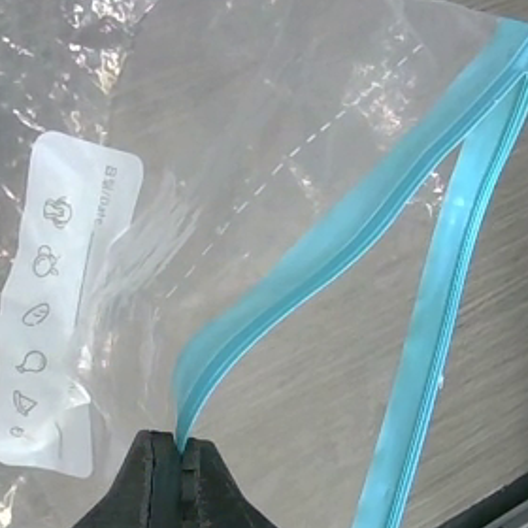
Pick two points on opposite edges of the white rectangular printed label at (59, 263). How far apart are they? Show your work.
True size: about 13.5 cm
Opposite edges: (25, 466), (81, 139)
Size in the image = sqrt((81 - 25)^2 + (466 - 139)^2) = 332 px
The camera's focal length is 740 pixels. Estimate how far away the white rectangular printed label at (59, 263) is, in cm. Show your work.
Depth = focal length * true size / size in the image = 740 * 13.5 / 332 = 30.1 cm
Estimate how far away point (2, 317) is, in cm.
28.6
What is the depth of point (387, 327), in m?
0.368
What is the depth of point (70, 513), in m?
0.331
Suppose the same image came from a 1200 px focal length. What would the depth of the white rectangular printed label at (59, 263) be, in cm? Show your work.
Depth = focal length * true size / size in the image = 1200 * 13.5 / 332 = 48.8 cm
